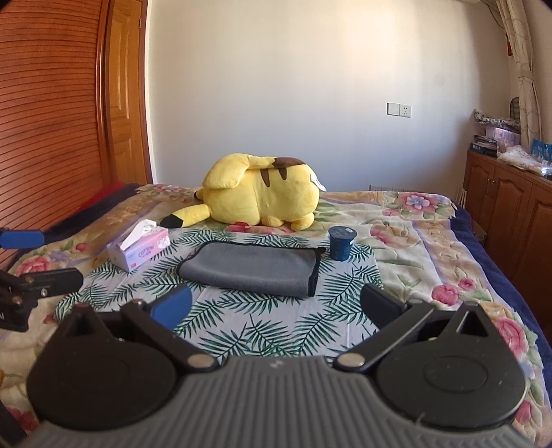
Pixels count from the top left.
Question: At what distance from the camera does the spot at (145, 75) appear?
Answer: 63.7 inches from the camera.

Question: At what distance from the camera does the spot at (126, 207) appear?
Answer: 34.4 inches from the camera.

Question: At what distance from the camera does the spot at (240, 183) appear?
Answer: 31.0 inches from the camera.

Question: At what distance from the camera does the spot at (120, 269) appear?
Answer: 21.4 inches from the camera.

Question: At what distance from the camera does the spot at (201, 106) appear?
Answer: 67.5 inches from the camera.

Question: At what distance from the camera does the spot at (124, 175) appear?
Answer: 65.1 inches from the camera.

